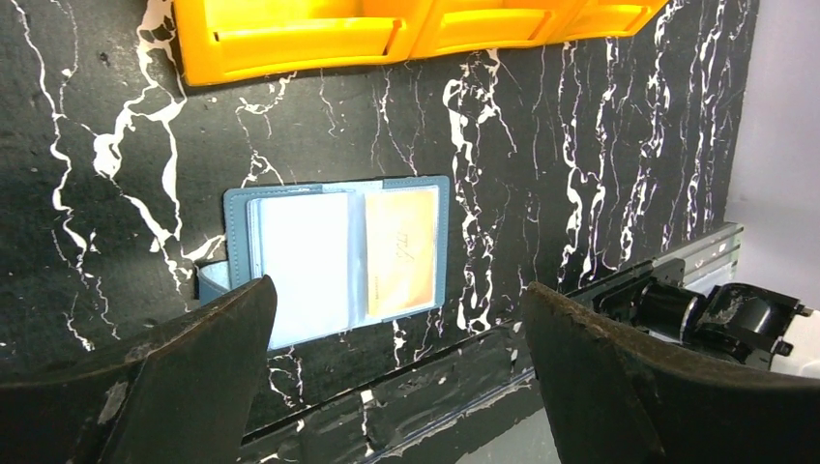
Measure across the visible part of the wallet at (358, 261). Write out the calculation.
Actual span ≈ 17.2 cm
Edge pixels: (199, 271), (446, 256)
Span in the image = √((446 − 199)² + (271 − 256)²) = 247 px
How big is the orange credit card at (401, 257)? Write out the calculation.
Actual span ≈ 8.8 cm
Edge pixels: (401, 190), (401, 310)
Span in the image = 310 − 190 = 120 px
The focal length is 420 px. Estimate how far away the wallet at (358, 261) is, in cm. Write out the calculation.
Depth = focal length × actual span ÷ span in the image = 420 × 17.2 ÷ 247 = 29.2 cm
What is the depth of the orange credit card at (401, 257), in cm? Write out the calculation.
Depth = focal length × actual span ÷ span in the image = 420 × 8.8 ÷ 120 = 30.8 cm
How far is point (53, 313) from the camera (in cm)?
20.0
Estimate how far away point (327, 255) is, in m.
0.265
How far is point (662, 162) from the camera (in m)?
0.493
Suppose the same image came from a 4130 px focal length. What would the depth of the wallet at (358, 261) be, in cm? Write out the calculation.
Depth = focal length × actual span ÷ span in the image = 4130 × 17.2 ÷ 247 = 287.6 cm
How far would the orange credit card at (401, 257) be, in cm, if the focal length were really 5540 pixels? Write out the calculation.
Depth = focal length × actual span ÷ span in the image = 5540 × 8.8 ÷ 120 = 406.3 cm
